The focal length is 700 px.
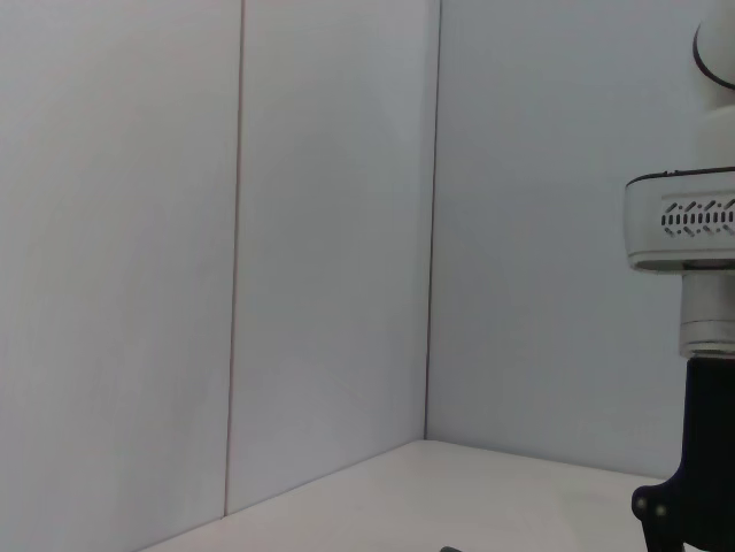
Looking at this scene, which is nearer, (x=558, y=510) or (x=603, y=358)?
(x=558, y=510)

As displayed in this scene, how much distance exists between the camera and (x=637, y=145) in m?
0.809

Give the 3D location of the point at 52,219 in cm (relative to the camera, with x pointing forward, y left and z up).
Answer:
(45.7, 19.9, 3.9)

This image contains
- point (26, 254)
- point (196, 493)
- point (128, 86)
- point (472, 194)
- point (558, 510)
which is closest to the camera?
point (26, 254)

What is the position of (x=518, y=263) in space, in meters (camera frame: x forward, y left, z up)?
(0.889, -0.201, 0.019)

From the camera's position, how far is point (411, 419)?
0.922 meters

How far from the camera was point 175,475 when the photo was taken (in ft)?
1.845

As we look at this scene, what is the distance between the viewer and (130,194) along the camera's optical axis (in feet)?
1.670

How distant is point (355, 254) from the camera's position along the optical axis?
30.80 inches

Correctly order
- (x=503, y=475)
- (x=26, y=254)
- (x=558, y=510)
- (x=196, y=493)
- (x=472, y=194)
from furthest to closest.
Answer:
(x=472, y=194), (x=503, y=475), (x=558, y=510), (x=196, y=493), (x=26, y=254)

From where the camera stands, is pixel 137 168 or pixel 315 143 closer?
pixel 137 168

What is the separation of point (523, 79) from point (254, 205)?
1.427 ft

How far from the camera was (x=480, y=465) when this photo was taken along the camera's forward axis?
2.693 ft

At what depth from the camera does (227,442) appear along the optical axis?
0.613 meters

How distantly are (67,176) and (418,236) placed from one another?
0.530m

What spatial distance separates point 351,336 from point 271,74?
29.9cm

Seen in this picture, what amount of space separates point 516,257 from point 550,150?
0.138m

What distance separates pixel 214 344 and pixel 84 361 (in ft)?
0.418

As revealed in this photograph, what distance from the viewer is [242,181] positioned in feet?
2.012

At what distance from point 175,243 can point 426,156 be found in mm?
468

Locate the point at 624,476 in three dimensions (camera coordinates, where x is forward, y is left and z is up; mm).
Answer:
(804, -301, -225)

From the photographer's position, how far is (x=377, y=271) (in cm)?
82.9
